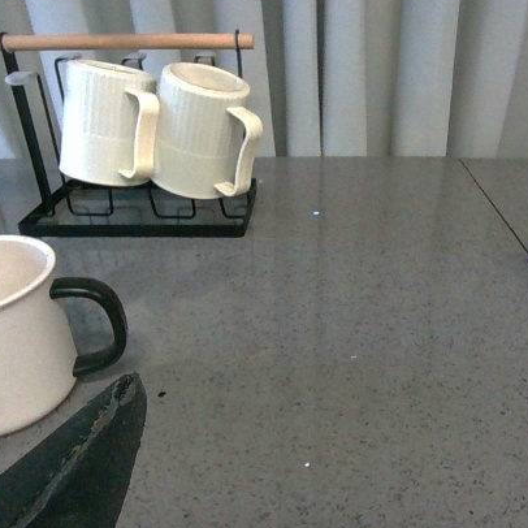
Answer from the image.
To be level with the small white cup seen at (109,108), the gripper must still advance 0.367 m.
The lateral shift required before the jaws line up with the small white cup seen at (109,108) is 0.167 m to the left.
